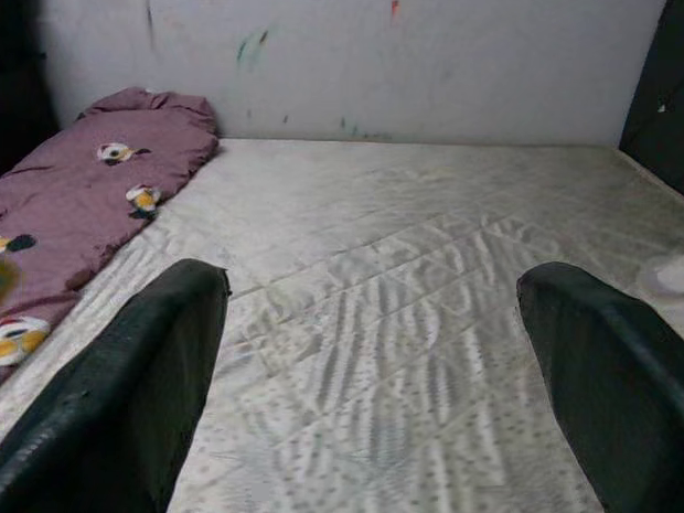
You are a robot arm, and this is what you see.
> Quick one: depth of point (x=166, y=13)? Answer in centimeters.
133.4 cm
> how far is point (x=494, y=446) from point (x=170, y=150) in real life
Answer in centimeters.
111.5 cm
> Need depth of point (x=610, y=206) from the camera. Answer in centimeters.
104.9 cm
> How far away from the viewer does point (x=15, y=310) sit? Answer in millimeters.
716 mm
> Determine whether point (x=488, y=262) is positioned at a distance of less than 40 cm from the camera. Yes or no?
no
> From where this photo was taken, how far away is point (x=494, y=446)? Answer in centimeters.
53.6 cm
